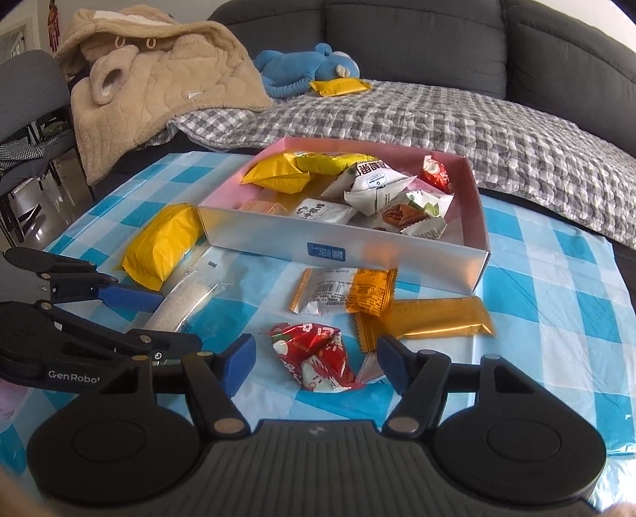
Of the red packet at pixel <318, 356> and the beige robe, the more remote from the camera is the beige robe.
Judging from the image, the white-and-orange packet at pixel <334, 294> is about 7 centimeters long.
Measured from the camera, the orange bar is 19 centimeters away.
